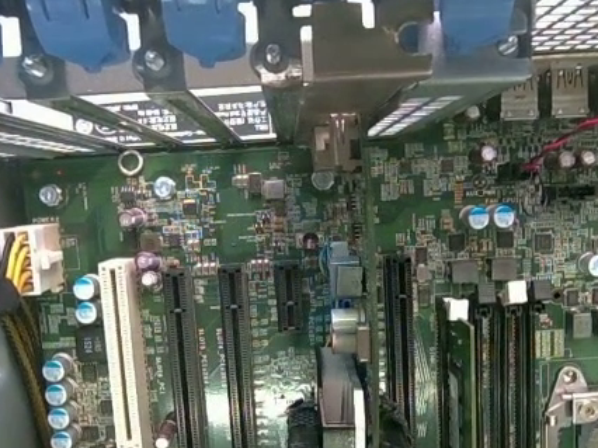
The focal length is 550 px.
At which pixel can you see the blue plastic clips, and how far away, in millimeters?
(79, 17), 82 millimeters

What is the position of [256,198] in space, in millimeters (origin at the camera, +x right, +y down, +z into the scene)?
(-16, -9, 207)

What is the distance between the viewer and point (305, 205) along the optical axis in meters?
0.207

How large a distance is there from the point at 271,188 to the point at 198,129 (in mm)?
49

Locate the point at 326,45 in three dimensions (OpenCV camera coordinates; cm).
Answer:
(0.5, -3.1, 9.7)

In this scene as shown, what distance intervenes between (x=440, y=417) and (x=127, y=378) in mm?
119

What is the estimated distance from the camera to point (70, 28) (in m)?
0.083

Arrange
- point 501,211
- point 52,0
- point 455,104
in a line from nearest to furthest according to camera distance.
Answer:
point 52,0 → point 455,104 → point 501,211

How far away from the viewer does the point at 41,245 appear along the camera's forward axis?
0.190 metres

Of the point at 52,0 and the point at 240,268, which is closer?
the point at 52,0

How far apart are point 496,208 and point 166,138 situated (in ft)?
0.395

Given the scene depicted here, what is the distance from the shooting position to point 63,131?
14.7 cm

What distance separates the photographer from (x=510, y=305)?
19.2 centimetres

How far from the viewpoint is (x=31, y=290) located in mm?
183

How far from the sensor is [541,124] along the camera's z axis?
203 millimetres

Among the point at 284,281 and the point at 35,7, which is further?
the point at 284,281

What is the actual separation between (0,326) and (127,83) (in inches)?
5.45

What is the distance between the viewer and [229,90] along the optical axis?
3.98 inches
